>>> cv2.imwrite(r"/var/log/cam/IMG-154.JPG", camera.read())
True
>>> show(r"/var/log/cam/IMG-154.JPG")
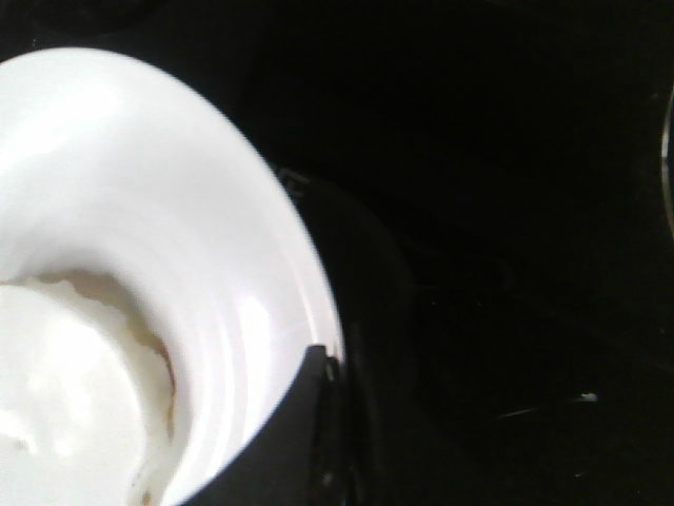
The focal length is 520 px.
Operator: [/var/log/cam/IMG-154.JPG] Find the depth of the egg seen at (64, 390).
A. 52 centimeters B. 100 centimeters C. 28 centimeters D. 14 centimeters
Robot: D. 14 centimeters
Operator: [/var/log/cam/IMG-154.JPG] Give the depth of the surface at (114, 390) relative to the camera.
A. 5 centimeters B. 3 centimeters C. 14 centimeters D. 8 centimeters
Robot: C. 14 centimeters
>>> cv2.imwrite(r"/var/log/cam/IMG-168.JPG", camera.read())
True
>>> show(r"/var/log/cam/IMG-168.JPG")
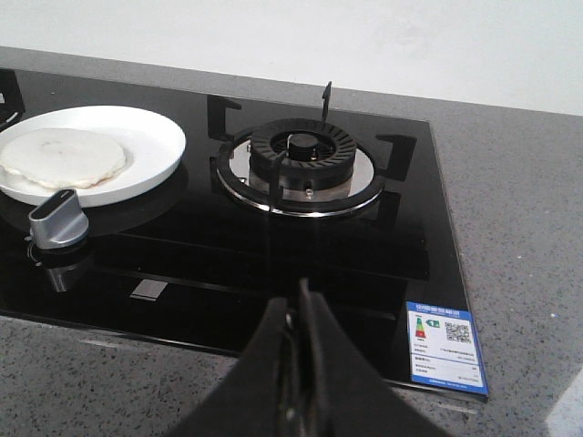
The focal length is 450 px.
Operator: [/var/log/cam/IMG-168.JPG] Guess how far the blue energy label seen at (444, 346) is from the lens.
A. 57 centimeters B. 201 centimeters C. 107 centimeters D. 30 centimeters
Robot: D. 30 centimeters
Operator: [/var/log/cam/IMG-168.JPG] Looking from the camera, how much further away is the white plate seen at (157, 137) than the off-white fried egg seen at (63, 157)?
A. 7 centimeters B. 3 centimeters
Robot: A. 7 centimeters
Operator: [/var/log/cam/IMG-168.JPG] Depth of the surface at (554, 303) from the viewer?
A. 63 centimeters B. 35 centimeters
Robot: B. 35 centimeters
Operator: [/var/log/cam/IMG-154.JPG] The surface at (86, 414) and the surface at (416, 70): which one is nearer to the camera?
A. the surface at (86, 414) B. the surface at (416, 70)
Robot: A. the surface at (86, 414)
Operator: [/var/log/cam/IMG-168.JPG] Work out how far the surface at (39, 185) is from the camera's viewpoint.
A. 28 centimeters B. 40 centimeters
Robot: B. 40 centimeters
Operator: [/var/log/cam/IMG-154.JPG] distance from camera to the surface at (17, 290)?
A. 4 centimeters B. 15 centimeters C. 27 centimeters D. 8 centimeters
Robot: B. 15 centimeters
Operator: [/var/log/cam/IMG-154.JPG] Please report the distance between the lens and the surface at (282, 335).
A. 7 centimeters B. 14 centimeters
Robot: B. 14 centimeters
